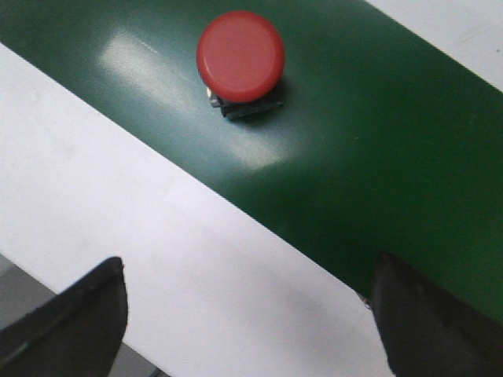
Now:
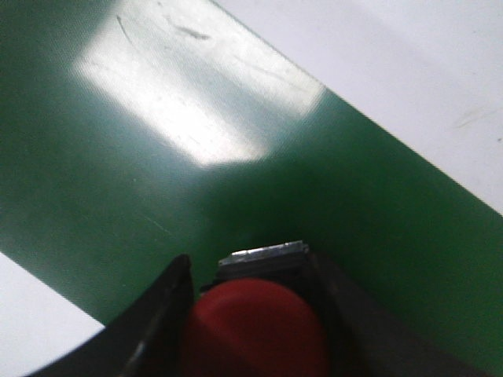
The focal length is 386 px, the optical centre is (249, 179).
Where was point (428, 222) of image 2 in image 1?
[435, 94]
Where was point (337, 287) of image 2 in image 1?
on the gripper
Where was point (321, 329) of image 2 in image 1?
on the gripper
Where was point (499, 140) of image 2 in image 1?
[498, 50]
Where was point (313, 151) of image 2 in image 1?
[345, 43]
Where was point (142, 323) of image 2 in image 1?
on the gripper
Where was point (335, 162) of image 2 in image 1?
[362, 51]
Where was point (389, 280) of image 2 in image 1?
[405, 140]
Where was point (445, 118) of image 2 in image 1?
[452, 34]
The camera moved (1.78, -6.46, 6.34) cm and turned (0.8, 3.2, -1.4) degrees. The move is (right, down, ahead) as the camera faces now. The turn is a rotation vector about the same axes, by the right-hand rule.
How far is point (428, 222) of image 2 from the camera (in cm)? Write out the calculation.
Same point in image 1: (435, 94)
Lens distortion: small
Corrected for the turn = (435, 94) rotated by (-0.8, -3.2, 1.4) degrees = (411, 106)
Shift in y = 106 - 222 = -116 px
Pixels from centre = 106 - 179 = -73 px
Depth = (focal length × move down - pixels from centre × move ahead) / shift = (386 × (-6.46) - (-73) × 6.34) / (-116) = (-2493.56 - (-462.82)) / (-116) = -2030.74 / (-116) = 17.5 cm
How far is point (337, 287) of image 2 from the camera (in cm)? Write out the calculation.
Same point in image 1: it moves with the camera, so can't triangulate
Depth ≈ 9.1 cm
